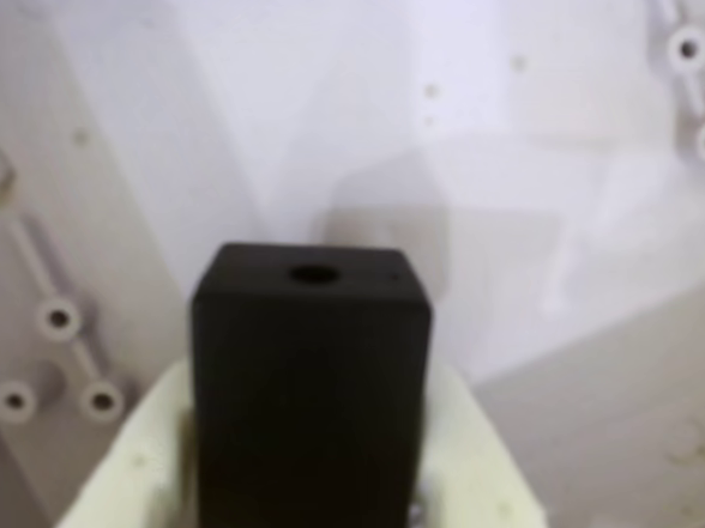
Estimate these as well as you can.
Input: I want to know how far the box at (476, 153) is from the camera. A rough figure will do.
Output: I'd say 0.12 m.
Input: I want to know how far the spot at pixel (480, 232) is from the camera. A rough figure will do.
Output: I'd say 0.12 m.
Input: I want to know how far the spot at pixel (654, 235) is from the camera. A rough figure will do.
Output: I'd say 0.12 m.
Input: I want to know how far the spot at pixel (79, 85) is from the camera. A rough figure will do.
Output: I'd say 0.11 m.
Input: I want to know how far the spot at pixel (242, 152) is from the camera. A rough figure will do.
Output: I'd say 0.12 m.
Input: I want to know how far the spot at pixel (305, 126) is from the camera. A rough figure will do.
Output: I'd say 0.12 m.
